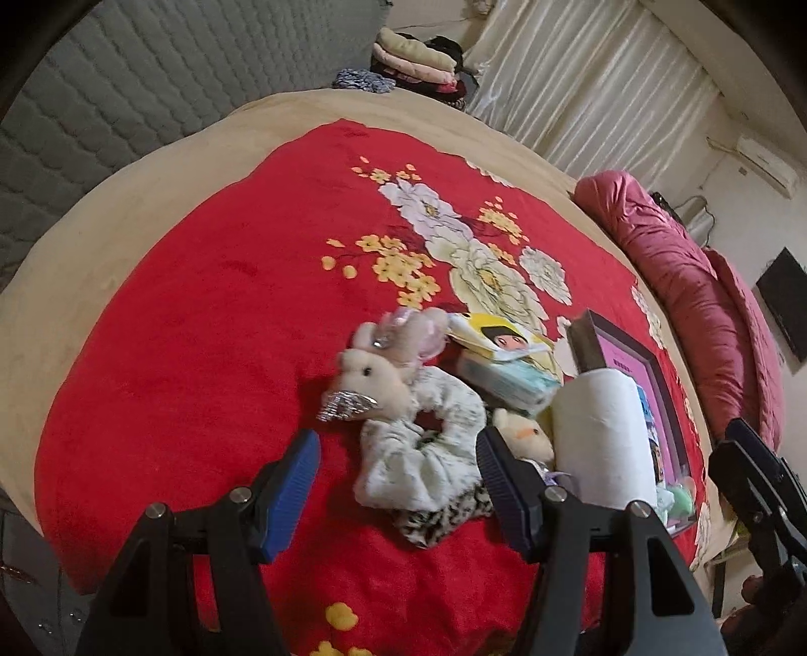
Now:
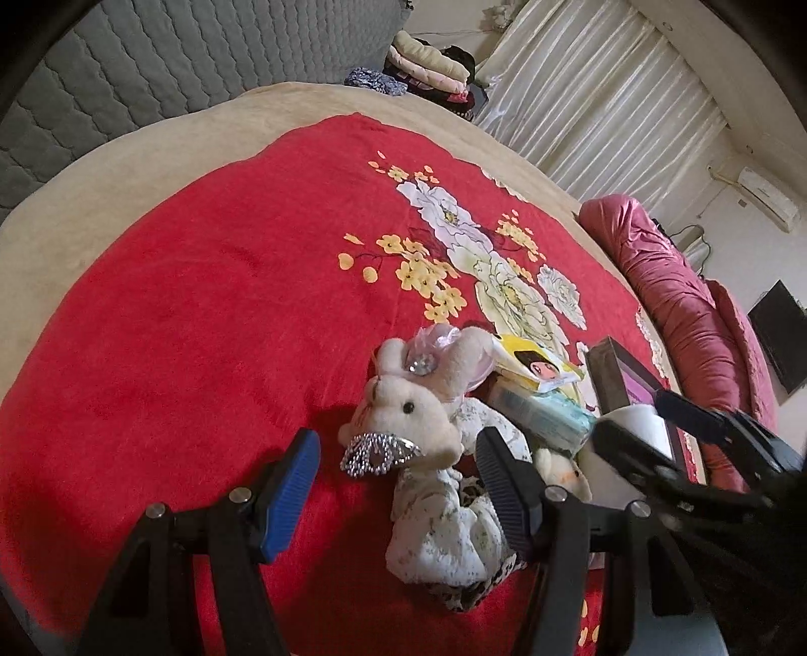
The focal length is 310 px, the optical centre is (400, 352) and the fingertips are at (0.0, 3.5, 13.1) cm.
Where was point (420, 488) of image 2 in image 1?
[379, 433]
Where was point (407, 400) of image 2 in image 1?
[366, 366]
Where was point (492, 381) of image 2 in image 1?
[456, 353]
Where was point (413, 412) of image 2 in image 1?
[371, 375]
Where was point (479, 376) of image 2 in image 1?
[431, 346]
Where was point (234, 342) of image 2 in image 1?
[233, 337]
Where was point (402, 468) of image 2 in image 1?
[365, 418]
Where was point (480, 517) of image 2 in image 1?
[428, 457]
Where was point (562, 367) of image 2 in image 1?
[532, 338]
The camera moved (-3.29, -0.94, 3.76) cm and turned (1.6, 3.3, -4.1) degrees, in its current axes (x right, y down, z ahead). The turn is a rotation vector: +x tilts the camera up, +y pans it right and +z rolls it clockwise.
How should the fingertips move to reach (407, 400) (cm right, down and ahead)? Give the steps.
In image 1: (366, 366)
Lens distortion: small
Corrected for the turn = (366, 366) rotated by (-1.6, -3.3, 4.1) degrees = (347, 372)
Shift in x = 347 - 407 = -60 px
Pixels from centre = 347 - 400 = -53 px
Depth = (focal length * move right - pixels from centre * move ahead) / shift = (310 * (-3.29) - (-53) * 3.76) / (-60) = (-1019.9 - (-199.28)) / (-60) = -820.62 / (-60) = 13.7 cm
Right of the camera = (x - centre x) * depth / focal length = (407 - 400) * 13.7 / 310 = 0.3 cm
Down from the camera = (y - centre y) * depth / focal length = (400 - 352) * 13.7 / 310 = 2.1 cm
Offset = (right, down, depth) - fingertips = (0.3, 2.1, 13.7) - (0.0, 3.5, 13.1) = (0.3, -1.4, 0.6) cm
Between the fingers? maybe
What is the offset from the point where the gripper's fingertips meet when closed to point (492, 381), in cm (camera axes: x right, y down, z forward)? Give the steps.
In image 1: (456, 353)
Lens distortion: small
Corrected for the turn = (456, 353) rotated by (-1.6, -3.3, 4.1) degrees = (437, 365)
Shift in x = 437 - 492 = -55 px
Pixels from centre = 437 - 400 = 37 px
Depth = (focal length * move right - pixels from centre * move ahead) / shift = (310 * (-3.29) - 37 * 3.76) / (-55) = (-1019.9 - 139.12) / (-55) = -1159.02 / (-55) = 21.1 cm
Right of the camera ≈ 6.5 cm
Down from the camera ≈ 2.0 cm
Offset = (right, down, depth) - fingertips = (6.5, 2.0, 21.1) - (0.0, 3.5, 13.1) = (6.5, -1.5, 8.0) cm
Between the fingers? no
